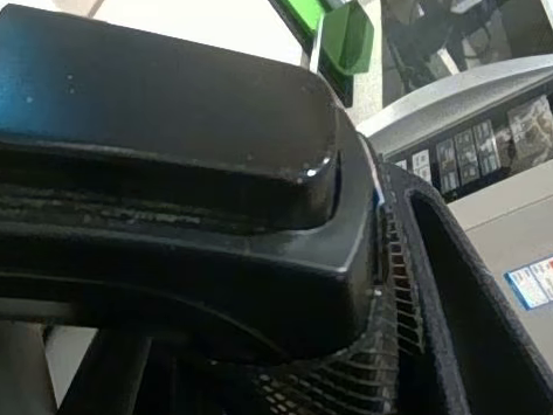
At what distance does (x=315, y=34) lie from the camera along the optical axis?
989 millimetres

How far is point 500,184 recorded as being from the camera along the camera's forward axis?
0.537m

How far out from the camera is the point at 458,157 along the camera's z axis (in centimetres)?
58.7

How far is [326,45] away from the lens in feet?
3.093

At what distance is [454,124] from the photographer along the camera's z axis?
61.8 centimetres

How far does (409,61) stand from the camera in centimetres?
76.2

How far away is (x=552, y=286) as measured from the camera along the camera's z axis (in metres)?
0.585

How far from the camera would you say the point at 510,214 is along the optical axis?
546mm
